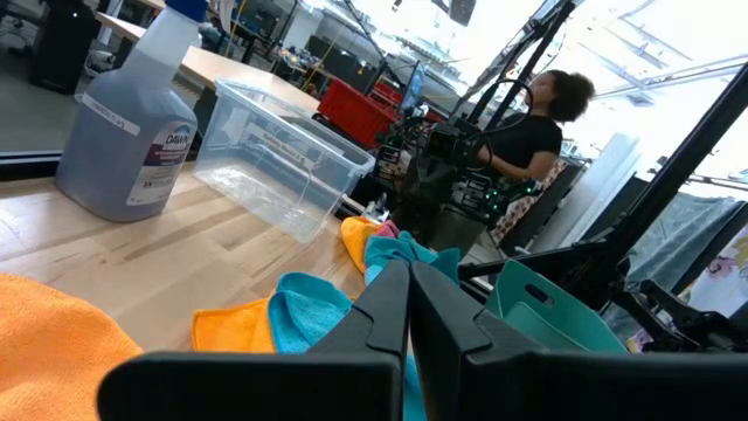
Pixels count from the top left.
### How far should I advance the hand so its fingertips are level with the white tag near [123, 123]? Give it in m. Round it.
0.26 metres

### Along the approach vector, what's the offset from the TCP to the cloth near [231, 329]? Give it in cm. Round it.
19 centimetres

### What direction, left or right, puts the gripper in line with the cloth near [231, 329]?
left

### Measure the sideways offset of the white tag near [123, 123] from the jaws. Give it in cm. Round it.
25 centimetres to the left

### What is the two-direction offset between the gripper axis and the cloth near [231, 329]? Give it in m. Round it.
0.14 metres to the left, 0.16 metres down

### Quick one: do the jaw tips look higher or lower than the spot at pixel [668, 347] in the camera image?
higher

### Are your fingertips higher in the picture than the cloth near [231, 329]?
yes

